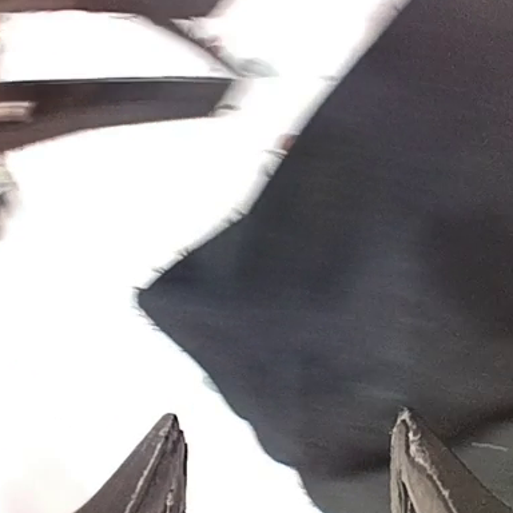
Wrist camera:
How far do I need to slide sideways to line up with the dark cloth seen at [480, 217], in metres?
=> Just about 0.070 m to the right.
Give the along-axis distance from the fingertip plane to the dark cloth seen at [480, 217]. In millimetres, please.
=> That'd be 72 mm.
